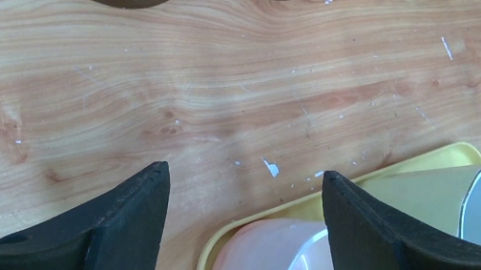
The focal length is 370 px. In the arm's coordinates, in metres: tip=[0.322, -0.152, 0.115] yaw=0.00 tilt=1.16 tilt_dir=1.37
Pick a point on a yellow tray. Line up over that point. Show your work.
Yellow tray: at (460, 154)
Spot straight below the gripper: (177, 191)
Offset right in the image ~ 0.280 m
Offset up in the image ~ 0.051 m
Image right, in the arm's axes = (cos(yaw), sin(yaw)) = (cos(0.00), sin(0.00)) = (1.000, 0.000)
Image up, in the arm's axes = (-sin(yaw), cos(yaw)) = (0.000, 1.000)
Move = offset right * image right + offset up * image up = 0.280 * (1.000, 0.000) + 0.051 * (0.000, 1.000) = (0.280, 0.051) m
Goal = tip + move = (0.322, -0.152) + (0.280, 0.051) = (0.602, -0.101) m
Distance to move = sqrt(0.280**2 + 0.051**2) = 0.285 m
Lined up before moving (within 0.02 m)? 0.285 >= 0.02, so no
